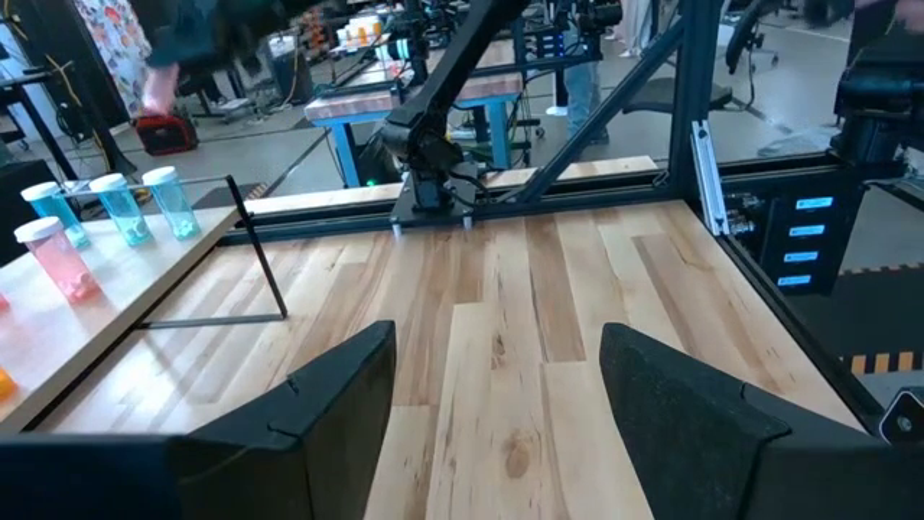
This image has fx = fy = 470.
The lateral correction needed for the pink bottle at x=39, y=233 is to the left.
